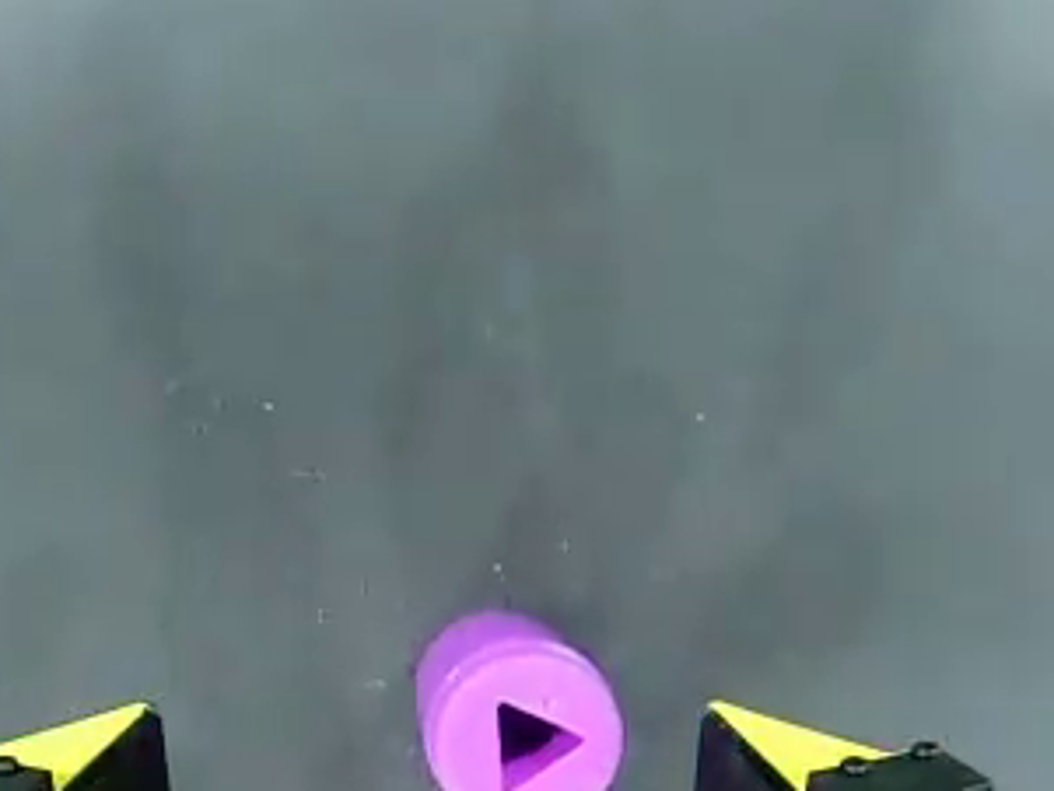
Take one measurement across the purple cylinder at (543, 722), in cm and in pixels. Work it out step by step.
Real size: about 3.1 cm
Edges: (421, 722), (621, 722)
Size in pixels = 621 - 421 = 200 px
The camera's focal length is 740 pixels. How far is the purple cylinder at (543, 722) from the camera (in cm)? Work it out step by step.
Depth = focal length * real size / size in pixels = 740 * 3.1 / 200 = 11.5 cm
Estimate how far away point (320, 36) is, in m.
0.177
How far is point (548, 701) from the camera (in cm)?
10.7
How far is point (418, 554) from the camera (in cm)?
16.0
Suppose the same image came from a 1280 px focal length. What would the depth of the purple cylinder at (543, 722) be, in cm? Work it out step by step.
Depth = focal length * real size / size in pixels = 1280 * 3.1 / 200 = 19.8 cm
